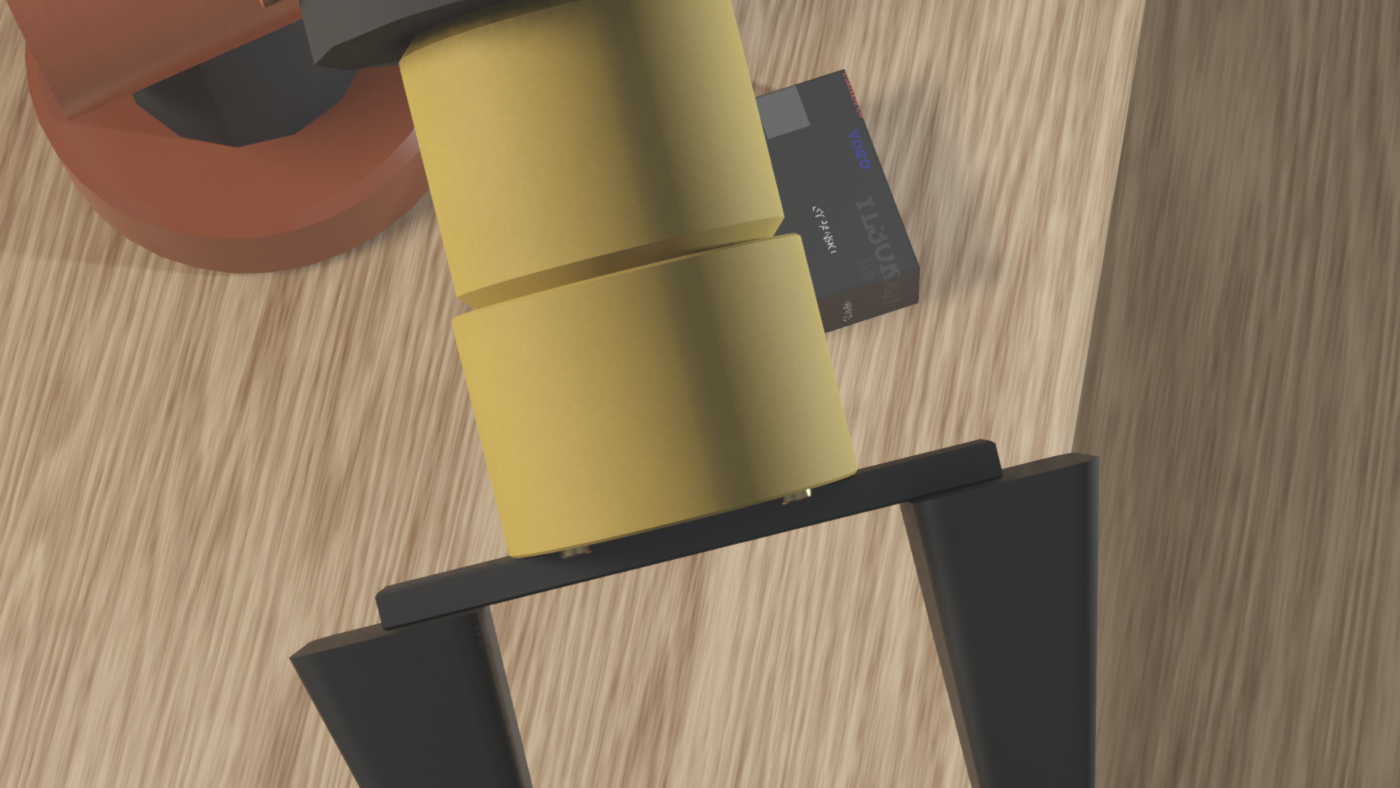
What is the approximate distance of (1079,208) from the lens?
966 mm

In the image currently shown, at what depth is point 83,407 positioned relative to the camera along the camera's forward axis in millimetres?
959

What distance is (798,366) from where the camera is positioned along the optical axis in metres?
0.488

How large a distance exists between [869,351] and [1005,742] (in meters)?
0.466

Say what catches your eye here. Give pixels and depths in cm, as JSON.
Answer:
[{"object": "box", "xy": [838, 201], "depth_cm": 93.8}]

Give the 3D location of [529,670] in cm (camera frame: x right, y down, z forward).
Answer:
(-4.9, 7.9, 92.6)

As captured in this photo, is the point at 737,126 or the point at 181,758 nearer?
the point at 737,126

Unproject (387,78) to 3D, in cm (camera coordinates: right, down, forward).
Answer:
(-9.2, -9.2, 95.2)

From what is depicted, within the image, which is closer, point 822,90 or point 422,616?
point 422,616

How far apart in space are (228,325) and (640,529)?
19.96 inches

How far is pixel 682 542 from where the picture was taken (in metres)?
0.496

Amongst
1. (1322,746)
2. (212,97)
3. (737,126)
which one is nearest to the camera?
(737,126)

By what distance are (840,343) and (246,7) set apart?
211 mm

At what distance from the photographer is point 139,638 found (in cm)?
93.5

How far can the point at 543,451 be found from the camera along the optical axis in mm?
483

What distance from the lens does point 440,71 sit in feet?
1.596

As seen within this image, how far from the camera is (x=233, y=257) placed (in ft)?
3.134

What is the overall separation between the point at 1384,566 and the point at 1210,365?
0.478 ft
